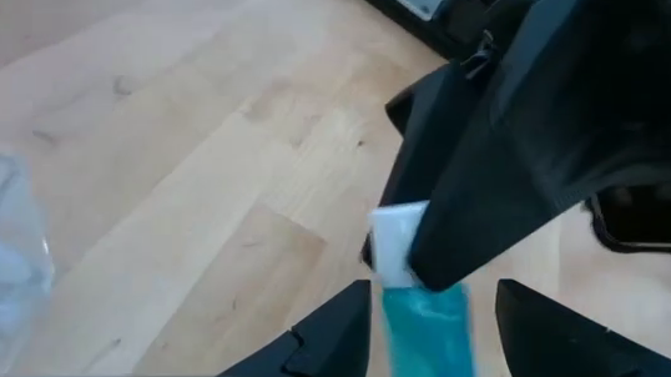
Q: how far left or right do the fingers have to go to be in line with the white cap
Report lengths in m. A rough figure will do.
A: That's 0.01 metres to the left.
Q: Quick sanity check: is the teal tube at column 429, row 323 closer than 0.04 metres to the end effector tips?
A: Yes.
